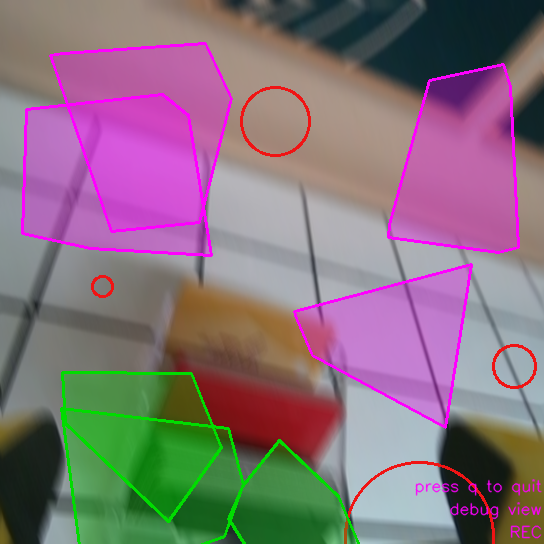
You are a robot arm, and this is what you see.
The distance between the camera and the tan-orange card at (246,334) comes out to 23 cm.
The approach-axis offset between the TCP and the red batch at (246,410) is 9 cm.
